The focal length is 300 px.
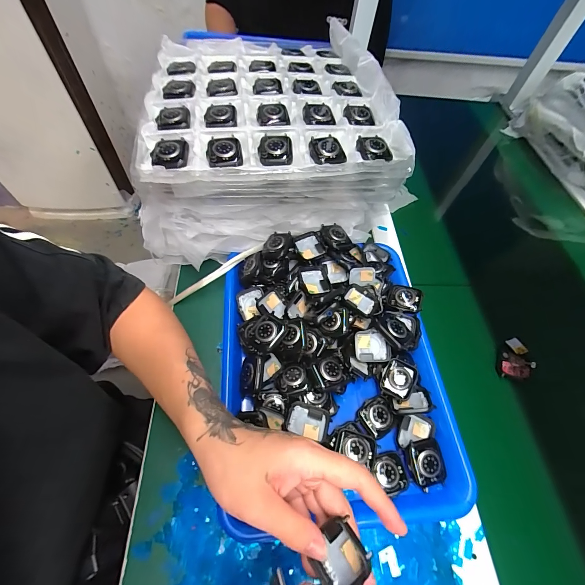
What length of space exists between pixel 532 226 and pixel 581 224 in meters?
0.080

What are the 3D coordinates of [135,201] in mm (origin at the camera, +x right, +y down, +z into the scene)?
(-747, -434, 1411)

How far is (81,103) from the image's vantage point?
3.441ft

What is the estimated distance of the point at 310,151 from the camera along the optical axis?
344mm

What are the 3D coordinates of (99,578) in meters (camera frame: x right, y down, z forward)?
(-0.183, 0.271, 0.281)

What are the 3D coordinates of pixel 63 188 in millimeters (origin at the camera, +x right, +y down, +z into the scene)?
(-978, -445, 1264)

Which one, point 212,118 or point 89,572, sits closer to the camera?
point 89,572

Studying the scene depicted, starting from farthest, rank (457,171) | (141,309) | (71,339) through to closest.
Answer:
(457,171) → (141,309) → (71,339)

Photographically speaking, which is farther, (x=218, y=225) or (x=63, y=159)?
(x=63, y=159)

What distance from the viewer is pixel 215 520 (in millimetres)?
283

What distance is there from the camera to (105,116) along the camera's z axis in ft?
3.764

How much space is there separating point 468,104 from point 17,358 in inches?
41.62

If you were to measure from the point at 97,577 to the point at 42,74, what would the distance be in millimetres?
1324

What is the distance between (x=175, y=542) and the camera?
0.275 m

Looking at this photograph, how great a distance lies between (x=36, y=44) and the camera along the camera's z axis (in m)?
0.897

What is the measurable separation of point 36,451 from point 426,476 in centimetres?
35.9

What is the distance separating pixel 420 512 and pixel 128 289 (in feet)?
1.221

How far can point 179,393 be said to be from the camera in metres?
0.262

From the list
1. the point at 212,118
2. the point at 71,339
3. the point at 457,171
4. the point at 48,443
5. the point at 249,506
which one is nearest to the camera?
the point at 249,506

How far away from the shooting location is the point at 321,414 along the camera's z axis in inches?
12.59

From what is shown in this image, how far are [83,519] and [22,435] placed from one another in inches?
4.84

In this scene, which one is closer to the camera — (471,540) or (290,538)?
(290,538)

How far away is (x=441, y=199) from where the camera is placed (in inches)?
38.43
